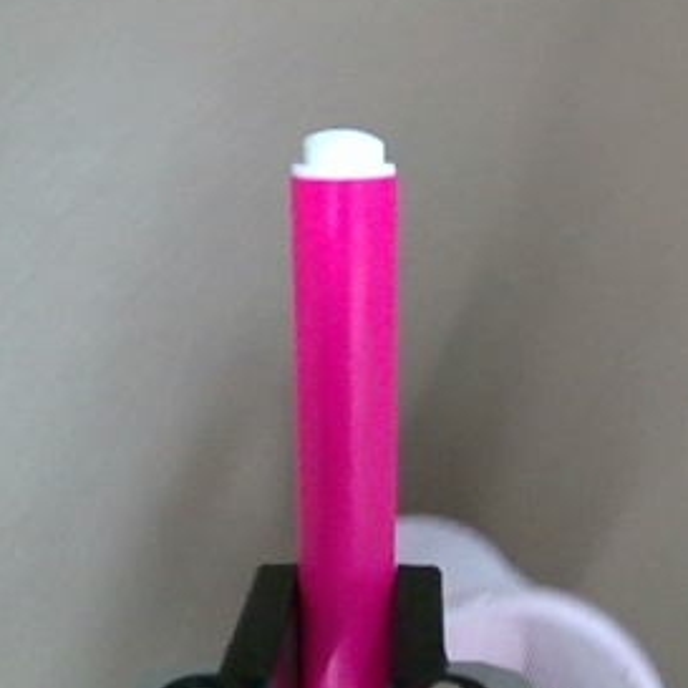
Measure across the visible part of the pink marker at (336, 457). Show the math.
Actual size ≈ 1.5 cm
Edge pixels: (298, 457), (394, 457)
Size in pixels = 394 − 298 = 96 px
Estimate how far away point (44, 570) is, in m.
0.285
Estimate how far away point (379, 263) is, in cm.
14.4
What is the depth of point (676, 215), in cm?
33.4
